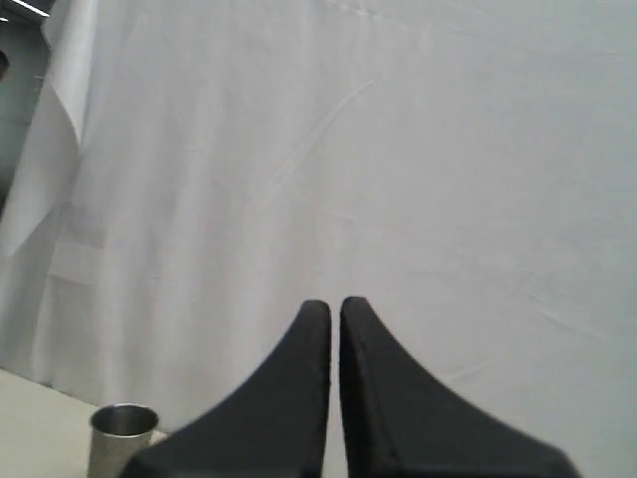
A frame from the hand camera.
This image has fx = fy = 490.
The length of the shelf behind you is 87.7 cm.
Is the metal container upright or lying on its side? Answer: It is standing upright.
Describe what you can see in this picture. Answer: Your dark gripper fingers reach up from the bottom of the view, with a shiny metal cup to their left on a pale surface and a large whitish sheet hanging behind.
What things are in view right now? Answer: A metal cup, a pale surface, a hanging whitish sheet and your two dark gripper fingers are in view.
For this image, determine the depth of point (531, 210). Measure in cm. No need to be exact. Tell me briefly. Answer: Somewhere near 76 cm.
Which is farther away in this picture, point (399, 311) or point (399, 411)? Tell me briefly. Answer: Point (399, 311), it's more distant.
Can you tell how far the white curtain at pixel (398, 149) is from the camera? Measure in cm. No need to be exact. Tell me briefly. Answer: I'd estimate 81 cm.
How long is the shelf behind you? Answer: 87.7 cm
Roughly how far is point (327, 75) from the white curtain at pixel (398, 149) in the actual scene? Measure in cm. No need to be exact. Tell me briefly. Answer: Looks like 18 cm.
